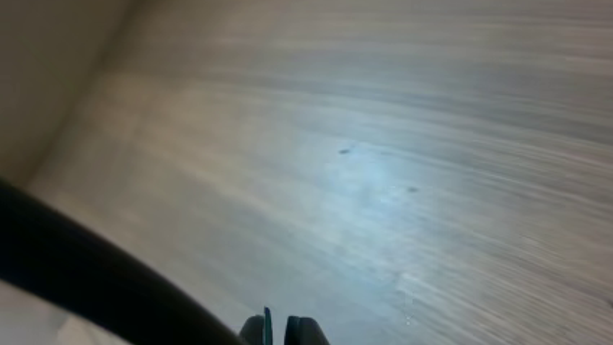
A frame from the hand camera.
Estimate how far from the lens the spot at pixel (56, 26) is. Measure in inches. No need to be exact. 31
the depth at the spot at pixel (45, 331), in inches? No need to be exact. 24
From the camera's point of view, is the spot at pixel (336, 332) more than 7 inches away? Yes
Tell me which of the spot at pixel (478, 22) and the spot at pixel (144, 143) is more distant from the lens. spot at pixel (144, 143)
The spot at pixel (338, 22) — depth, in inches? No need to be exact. 21
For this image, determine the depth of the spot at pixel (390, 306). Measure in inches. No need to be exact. 14
